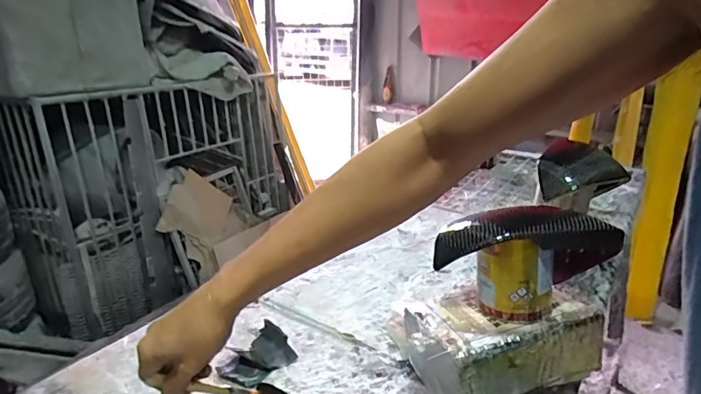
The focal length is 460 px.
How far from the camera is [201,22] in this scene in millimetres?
1751

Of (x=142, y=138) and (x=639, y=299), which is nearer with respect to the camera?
(x=142, y=138)

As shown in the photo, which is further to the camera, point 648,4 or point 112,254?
point 112,254

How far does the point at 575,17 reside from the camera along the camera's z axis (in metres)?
0.277

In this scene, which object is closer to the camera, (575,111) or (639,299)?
(575,111)

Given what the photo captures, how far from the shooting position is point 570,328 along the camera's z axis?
0.622m

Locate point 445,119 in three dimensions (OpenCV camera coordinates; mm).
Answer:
(76, -62, 365)

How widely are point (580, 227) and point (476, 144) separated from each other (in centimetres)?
33.6

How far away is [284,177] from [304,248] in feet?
6.080

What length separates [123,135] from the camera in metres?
1.613

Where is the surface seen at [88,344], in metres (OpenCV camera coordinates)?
(-0.822, 0.464, 1.438)

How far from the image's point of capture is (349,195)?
0.396 meters

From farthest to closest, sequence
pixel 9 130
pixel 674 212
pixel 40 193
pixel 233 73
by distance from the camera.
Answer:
pixel 674 212 > pixel 233 73 > pixel 40 193 > pixel 9 130

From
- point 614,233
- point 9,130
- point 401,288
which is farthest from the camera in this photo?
point 9,130

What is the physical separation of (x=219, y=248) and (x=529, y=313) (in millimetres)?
1391

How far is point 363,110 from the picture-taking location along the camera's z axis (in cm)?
292.3

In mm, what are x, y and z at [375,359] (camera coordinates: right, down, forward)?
(40, 266, 748)

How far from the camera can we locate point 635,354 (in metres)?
1.815

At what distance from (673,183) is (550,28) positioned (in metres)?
2.123

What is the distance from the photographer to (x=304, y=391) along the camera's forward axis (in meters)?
0.689

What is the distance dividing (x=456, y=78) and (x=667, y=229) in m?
1.265

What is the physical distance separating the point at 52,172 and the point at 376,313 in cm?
116.6

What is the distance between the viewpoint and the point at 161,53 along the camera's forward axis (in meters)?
1.642
